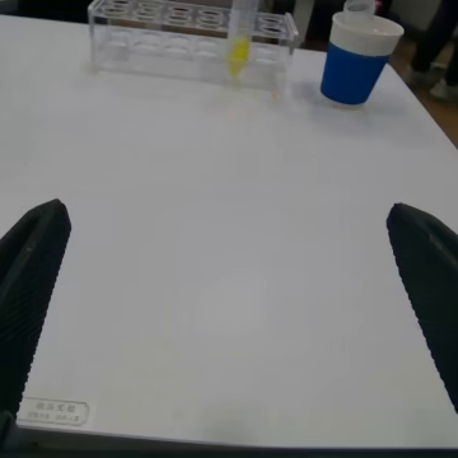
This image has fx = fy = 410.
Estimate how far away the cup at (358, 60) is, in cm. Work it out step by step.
True size ~ 6.2 cm
Edge pixels: (327, 55), (384, 64)
Apparent size = sqrt((384 - 327)**2 + (64 - 55)**2) = 58 px
Depth = focal length * true size / apparent size = 410 * 6.2 / 58 = 43.8 cm
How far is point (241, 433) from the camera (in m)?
0.21
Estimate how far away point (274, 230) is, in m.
0.33
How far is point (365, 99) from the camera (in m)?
0.50
